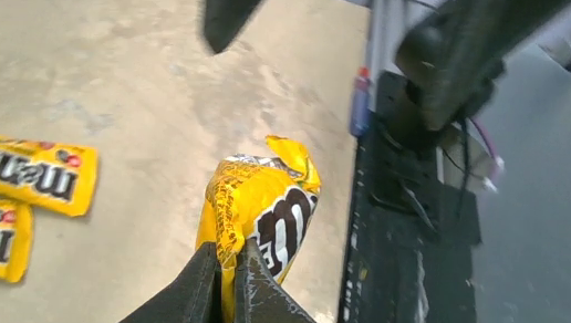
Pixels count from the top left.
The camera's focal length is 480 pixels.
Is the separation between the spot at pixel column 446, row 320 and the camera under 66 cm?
yes

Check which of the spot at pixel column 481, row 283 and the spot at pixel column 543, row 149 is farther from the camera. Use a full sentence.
Between the spot at pixel column 481, row 283 and the spot at pixel column 543, row 149, the greater distance from the camera belongs to the spot at pixel column 543, row 149.

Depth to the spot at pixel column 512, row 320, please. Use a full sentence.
Seen from the camera, the spot at pixel column 512, row 320 lies at a depth of 40.9 cm.

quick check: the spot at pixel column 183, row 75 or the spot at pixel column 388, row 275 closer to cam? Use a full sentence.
Depth-wise, of the spot at pixel column 183, row 75 and the spot at pixel column 388, row 275, the nearer is the spot at pixel column 388, row 275.

